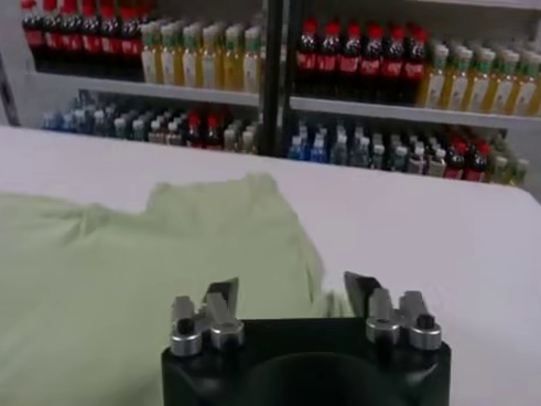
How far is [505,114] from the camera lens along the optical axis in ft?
3.838

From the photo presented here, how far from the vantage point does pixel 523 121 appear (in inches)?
44.95

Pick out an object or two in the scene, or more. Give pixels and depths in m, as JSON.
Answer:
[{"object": "shirt", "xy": [94, 265], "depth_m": 0.365}]

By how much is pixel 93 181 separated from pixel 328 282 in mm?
357

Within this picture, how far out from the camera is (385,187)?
538 mm

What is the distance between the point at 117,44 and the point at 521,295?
4.503 ft

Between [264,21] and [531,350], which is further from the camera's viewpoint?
[264,21]

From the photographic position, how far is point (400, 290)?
35.7 cm

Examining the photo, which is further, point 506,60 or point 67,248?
point 506,60

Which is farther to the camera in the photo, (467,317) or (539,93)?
(539,93)

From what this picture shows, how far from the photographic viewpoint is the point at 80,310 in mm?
316

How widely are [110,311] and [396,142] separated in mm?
1233

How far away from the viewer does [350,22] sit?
1.268m

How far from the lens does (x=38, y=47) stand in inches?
52.11

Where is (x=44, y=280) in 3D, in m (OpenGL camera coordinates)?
(-0.212, -0.073, -0.345)

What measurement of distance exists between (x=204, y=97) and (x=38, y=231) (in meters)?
0.964

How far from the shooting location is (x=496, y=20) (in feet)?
4.374

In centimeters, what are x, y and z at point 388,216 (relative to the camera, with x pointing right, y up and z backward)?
(15.6, -1.8, -47.0)
